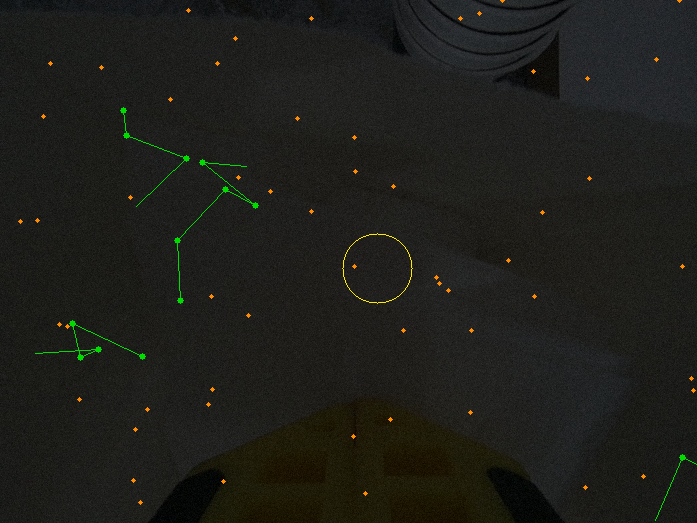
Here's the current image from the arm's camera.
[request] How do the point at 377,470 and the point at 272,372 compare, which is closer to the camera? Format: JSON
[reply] {"result": "point at 377,470"}
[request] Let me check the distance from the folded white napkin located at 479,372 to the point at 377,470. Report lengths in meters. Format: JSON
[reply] {"result_m": 0.035}
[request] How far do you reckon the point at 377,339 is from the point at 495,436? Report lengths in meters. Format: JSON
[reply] {"result_m": 0.034}
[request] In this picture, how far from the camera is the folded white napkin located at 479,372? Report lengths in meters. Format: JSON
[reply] {"result_m": 0.089}
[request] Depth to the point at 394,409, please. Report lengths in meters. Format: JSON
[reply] {"result_m": 0.086}
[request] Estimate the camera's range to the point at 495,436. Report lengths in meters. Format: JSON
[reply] {"result_m": 0.092}
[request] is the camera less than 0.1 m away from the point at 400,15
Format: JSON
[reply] {"result": false}
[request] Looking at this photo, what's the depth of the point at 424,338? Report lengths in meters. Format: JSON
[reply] {"result_m": 0.088}
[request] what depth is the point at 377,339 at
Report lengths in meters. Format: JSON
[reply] {"result_m": 0.090}
